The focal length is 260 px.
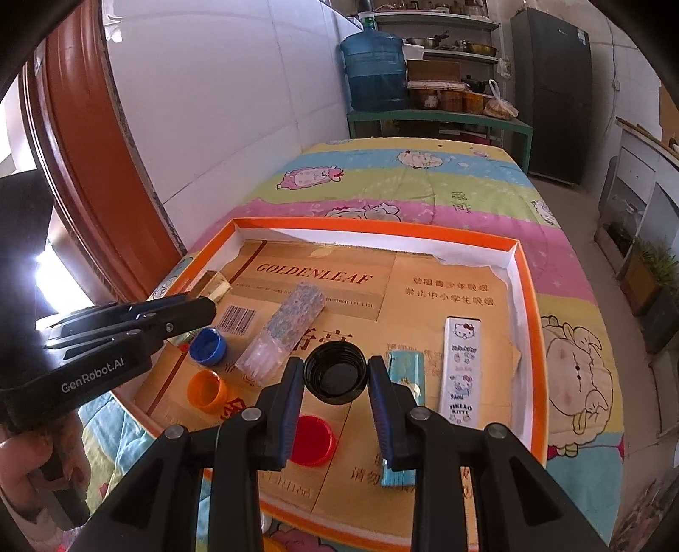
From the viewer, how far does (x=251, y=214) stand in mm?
350

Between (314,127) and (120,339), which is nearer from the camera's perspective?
(120,339)

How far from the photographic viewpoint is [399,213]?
0.286 metres

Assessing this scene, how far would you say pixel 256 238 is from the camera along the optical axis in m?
0.289

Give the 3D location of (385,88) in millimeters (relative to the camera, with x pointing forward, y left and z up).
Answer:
(831, -204, 881)

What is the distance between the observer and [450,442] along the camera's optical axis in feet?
0.204

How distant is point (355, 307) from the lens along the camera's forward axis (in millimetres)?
201

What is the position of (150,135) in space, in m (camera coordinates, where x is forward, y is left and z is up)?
(0.220, 0.239, 0.206)

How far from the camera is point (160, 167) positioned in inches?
9.95

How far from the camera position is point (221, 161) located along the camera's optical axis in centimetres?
35.9

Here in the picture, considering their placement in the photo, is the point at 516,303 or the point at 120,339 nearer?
the point at 120,339

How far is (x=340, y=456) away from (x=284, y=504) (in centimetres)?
4.5

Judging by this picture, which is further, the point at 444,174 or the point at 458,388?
the point at 444,174

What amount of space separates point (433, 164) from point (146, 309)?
46.4 centimetres

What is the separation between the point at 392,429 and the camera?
0.073 metres

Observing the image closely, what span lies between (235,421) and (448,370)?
0.398 ft

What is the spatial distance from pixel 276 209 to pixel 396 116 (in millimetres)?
878

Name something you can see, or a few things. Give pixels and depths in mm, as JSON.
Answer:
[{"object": "teal box", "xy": [405, 369], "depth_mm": 147}, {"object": "glittery long box", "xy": [292, 323], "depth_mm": 174}, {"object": "Hello Kitty box", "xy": [464, 367], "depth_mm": 141}, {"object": "tray", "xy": [382, 225], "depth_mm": 227}, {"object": "round black cap", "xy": [335, 381], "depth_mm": 117}]
